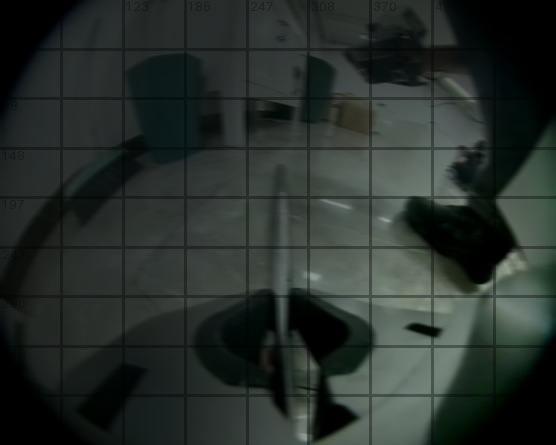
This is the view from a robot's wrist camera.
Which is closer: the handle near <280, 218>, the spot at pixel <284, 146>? handle near <280, 218>
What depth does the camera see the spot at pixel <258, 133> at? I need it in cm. 59.2
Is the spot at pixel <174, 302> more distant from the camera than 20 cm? No
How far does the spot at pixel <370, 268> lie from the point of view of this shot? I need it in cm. 12.5
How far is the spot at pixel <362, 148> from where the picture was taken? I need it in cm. 64.2
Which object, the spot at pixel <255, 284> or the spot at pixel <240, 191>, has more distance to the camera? spot at pixel <240, 191>
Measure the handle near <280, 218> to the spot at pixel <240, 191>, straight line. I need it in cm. 9.8
